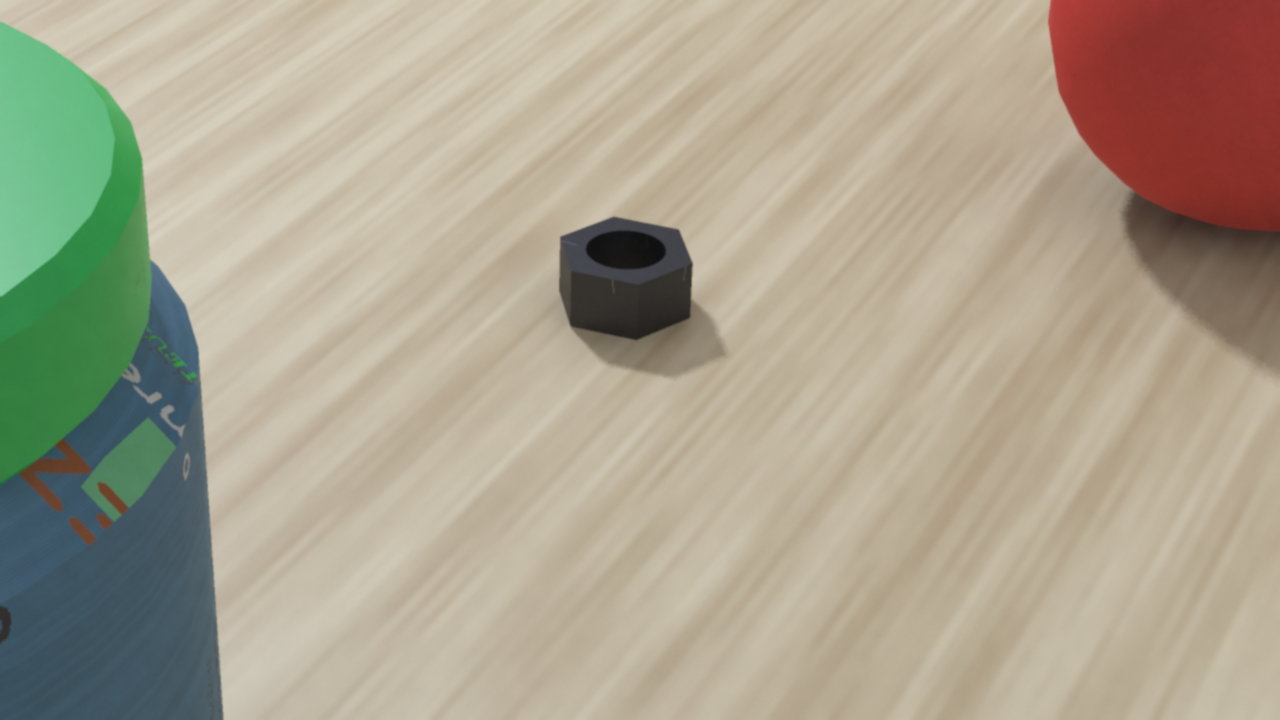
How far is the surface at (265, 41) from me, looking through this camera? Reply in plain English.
The surface at (265, 41) is at a depth of 19.2 in.

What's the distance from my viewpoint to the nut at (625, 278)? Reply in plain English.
From the lens, the nut at (625, 278) is about 15.5 in away.

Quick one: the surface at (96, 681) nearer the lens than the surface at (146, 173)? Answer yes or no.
yes

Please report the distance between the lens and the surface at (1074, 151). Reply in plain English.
Seen from the camera, the surface at (1074, 151) lies at a depth of 18.0 in.

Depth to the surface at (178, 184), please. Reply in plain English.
The scene depth at the surface at (178, 184) is 17.2 in.

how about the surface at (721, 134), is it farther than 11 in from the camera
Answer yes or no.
yes

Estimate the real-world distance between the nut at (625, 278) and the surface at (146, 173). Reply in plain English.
The real-world distance between the nut at (625, 278) and the surface at (146, 173) is approximately 3.8 in.

